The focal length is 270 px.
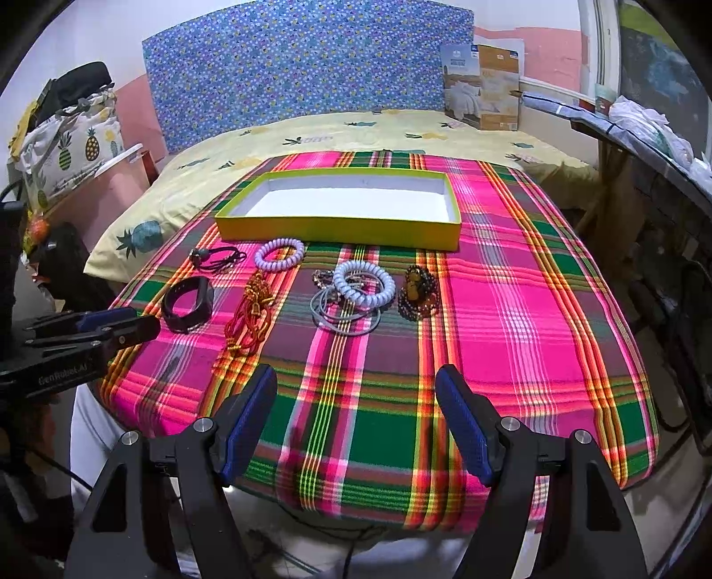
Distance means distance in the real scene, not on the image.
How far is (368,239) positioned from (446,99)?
5.492 feet

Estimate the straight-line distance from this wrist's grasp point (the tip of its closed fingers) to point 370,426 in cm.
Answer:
4.5

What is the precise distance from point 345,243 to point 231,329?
148mm

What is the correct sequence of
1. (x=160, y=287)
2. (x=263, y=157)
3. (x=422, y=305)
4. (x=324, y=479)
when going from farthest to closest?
(x=263, y=157)
(x=160, y=287)
(x=422, y=305)
(x=324, y=479)

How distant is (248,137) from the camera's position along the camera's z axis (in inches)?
42.52

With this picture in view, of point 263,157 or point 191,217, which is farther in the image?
point 263,157

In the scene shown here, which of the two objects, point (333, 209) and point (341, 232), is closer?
point (341, 232)

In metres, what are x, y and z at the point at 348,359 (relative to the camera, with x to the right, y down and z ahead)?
(-0.004, 0.041, 0.183)

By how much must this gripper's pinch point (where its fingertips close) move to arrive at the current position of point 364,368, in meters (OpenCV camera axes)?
(0.005, 0.009, 0.049)

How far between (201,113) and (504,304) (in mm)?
1675

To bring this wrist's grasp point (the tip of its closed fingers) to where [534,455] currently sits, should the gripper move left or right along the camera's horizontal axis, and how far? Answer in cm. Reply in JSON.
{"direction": "right", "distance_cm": 5.1}

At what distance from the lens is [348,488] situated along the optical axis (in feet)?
0.405

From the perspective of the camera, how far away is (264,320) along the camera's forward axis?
8.40 inches

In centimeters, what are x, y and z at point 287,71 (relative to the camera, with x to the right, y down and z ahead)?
(-35.9, -122.8, 106.3)

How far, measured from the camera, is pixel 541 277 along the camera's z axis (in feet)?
0.777

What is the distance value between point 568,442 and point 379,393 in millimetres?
119

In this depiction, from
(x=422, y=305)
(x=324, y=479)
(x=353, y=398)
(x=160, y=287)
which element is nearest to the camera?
(x=324, y=479)

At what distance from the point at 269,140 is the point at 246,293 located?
1063 mm

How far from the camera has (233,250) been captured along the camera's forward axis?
0.292 m

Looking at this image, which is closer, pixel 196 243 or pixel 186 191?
pixel 196 243

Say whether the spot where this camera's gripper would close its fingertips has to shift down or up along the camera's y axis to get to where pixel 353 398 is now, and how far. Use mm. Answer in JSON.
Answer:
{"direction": "down", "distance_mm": 25}

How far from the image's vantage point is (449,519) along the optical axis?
107mm

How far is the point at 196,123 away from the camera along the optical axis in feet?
3.660

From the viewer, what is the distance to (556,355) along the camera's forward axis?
0.171 metres

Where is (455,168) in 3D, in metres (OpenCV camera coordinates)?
(0.191, -0.245, 0.449)

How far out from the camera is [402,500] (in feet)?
0.382

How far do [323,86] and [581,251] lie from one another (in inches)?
59.65
